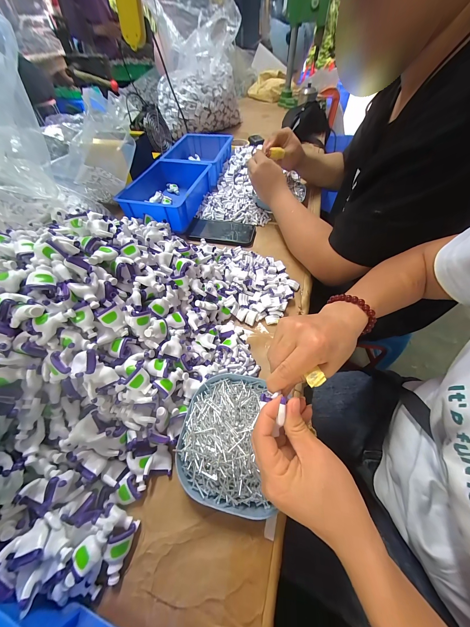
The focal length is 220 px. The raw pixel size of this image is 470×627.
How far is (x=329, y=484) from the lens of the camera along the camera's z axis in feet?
0.546

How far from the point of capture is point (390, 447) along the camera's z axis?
1.023 ft

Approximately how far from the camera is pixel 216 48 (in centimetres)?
109.9

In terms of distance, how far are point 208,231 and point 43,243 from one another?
0.344 metres

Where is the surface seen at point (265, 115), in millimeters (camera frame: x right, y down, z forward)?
(185, -1199, 1319)

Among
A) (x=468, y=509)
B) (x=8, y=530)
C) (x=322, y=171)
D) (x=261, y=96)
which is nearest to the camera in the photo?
(x=468, y=509)

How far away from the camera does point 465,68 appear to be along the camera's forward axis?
11.17 inches

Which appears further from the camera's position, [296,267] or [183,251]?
[296,267]

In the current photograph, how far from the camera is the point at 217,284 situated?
0.406 m

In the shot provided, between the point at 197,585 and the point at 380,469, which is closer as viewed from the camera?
the point at 197,585

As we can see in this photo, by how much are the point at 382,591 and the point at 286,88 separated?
7.654 feet

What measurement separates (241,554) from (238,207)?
63.1 cm

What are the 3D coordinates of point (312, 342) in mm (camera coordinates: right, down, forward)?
(69, 26, 192)

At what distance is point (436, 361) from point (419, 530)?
1303 mm

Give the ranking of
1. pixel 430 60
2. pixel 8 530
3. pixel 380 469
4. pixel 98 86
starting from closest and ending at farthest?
pixel 8 530 < pixel 380 469 < pixel 430 60 < pixel 98 86

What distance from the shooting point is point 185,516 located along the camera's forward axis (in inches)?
9.65

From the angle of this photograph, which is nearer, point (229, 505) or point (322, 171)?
point (229, 505)

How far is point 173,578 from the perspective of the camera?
0.723 feet

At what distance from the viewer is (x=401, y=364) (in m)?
1.215

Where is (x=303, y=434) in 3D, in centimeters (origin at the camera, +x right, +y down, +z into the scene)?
(5.8, 10.3, 18.4)

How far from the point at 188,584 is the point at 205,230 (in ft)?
1.897

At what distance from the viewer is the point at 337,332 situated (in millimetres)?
208

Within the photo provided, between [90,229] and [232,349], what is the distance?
274mm
